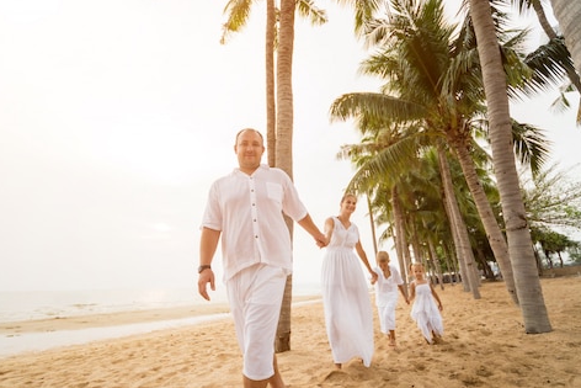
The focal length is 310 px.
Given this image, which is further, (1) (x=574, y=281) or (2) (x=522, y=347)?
(1) (x=574, y=281)

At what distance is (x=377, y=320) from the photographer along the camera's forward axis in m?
9.45

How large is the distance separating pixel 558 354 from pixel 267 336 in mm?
3512

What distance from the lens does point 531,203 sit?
70.5 ft

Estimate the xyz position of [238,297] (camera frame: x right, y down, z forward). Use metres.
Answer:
(-0.42, 0.83, 2.42)

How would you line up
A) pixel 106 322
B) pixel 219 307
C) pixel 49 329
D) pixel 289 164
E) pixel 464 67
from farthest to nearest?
pixel 219 307 > pixel 106 322 > pixel 49 329 > pixel 464 67 > pixel 289 164

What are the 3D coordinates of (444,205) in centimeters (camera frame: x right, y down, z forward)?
(1017, 82, 2105)

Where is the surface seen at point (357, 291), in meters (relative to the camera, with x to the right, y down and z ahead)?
(0.83, 1.23, 3.89)

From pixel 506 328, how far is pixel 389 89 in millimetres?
10197

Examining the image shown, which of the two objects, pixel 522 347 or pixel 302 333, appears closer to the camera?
pixel 522 347

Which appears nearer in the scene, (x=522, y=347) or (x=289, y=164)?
(x=522, y=347)

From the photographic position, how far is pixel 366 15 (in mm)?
9171

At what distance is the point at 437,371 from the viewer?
339 cm

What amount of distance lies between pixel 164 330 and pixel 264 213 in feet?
34.4

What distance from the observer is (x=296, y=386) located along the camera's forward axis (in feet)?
10.5

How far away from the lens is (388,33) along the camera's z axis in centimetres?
1136

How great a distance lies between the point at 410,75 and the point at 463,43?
1.65 metres

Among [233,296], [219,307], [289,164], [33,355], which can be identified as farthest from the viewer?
[219,307]

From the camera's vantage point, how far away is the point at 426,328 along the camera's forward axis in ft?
16.6

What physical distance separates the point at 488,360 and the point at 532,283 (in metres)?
1.96

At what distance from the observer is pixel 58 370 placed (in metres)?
4.99

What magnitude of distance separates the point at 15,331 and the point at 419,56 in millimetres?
18295

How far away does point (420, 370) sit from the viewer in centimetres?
354
